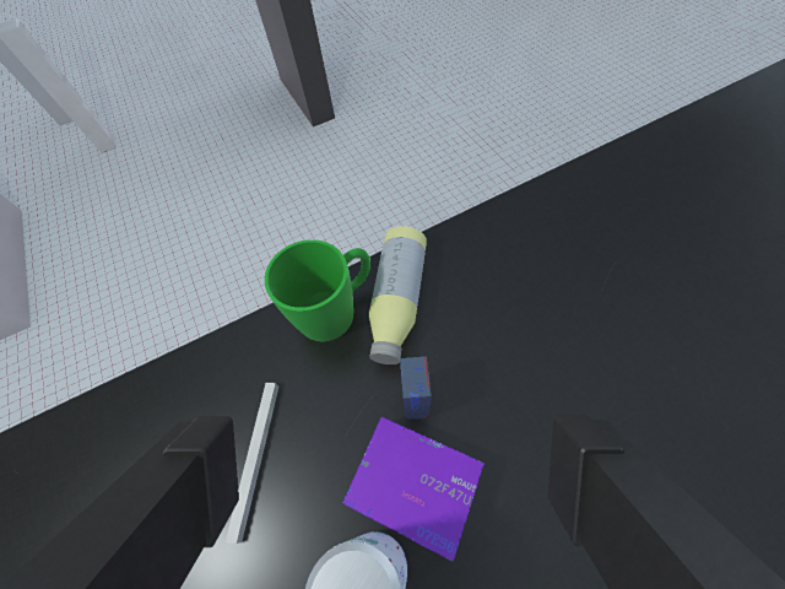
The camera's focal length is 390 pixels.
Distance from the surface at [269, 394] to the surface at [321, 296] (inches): 4.8 in
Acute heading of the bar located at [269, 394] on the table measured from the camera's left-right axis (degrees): 84 degrees
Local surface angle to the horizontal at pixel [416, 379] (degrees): 0 degrees
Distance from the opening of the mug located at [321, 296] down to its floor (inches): 3.3 in
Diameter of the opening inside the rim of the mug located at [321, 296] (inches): 2.8 in
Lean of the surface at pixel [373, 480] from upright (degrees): 90 degrees
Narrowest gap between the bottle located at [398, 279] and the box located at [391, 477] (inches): 2.2 in
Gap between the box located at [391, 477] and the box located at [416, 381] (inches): 0.5 in
